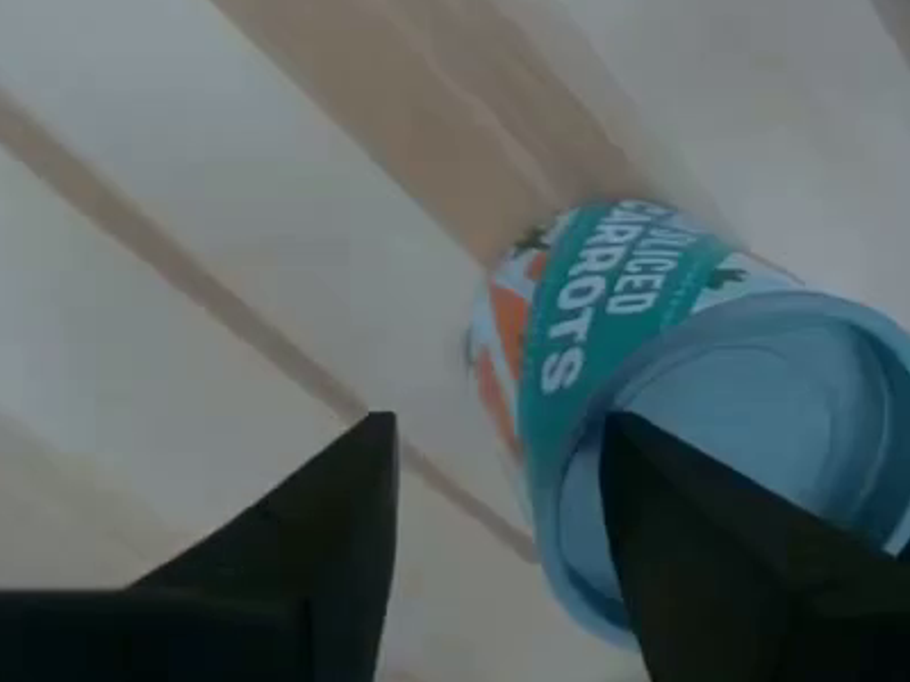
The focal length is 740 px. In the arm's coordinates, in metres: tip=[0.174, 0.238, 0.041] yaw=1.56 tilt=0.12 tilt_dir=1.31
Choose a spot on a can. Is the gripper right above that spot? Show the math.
Can: pixel (638, 319)
Where the gripper would land: (500, 450)
Error right in the image ≈ 0.017 m
Error up in the image ≈ 0.021 m
Image right, in the arm's axes = (cos(yaw), sin(yaw)) = (cos(1.56), sin(1.56)) = (0.011, 1.000)
Image up, in the arm's axes = (-sin(yaw), cos(yaw)) = (-1.000, 0.011)
Move = error right × image right + error up × image up = 0.017 × (0.011, 1.000) + 0.021 × (-1.000, 0.011) = (-0.021, 0.017) m
Goal = tip + move = (0.174, 0.238) + (-0.021, 0.017) = (0.153, 0.255) m
Length of the move = √((-0.021)² + 0.017²) = 0.027 m
Lined up (within 0.02 m)? 0.027 ≥ 0.02, so no
